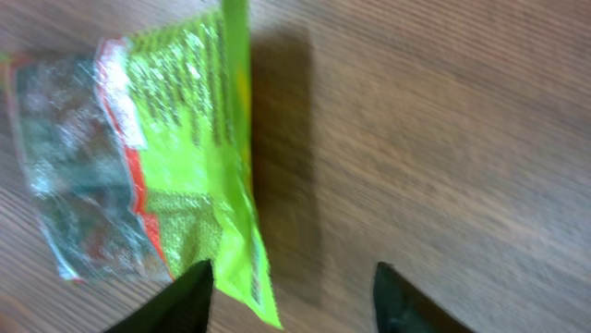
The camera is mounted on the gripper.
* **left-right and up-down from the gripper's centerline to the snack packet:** 5.3 cm to the left, then 3.9 cm up.
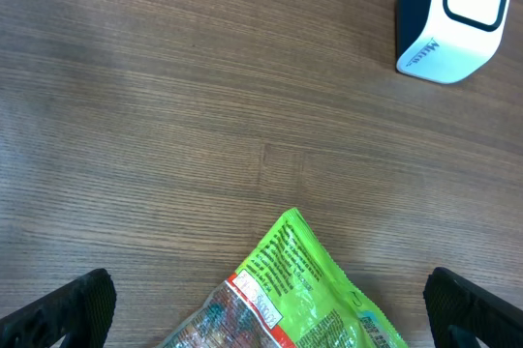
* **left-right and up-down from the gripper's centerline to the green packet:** 1.1 cm to the right, then 11.1 cm down.
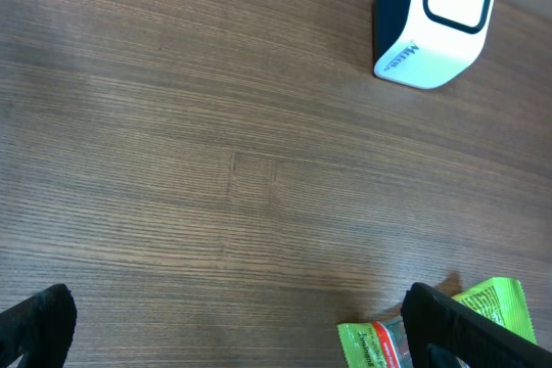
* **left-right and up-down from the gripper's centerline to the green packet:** 10.4 cm to the right, then 15.0 cm down.
